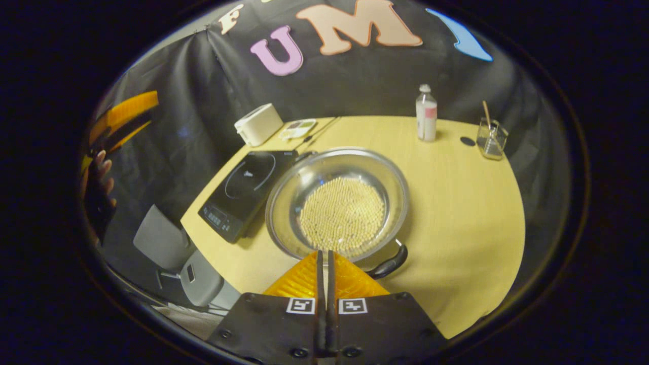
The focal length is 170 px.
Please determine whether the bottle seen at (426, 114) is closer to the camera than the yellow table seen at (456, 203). No.
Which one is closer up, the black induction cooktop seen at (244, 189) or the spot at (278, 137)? It's the black induction cooktop seen at (244, 189).
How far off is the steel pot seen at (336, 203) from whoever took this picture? The camera is 31.3 centimeters from the steel pot seen at (336, 203).
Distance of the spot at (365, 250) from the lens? The spot at (365, 250) sits about 22.8 centimeters away.
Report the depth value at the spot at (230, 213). The depth is 30.5 centimeters.
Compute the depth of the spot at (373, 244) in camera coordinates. The depth is 23.1 centimeters.
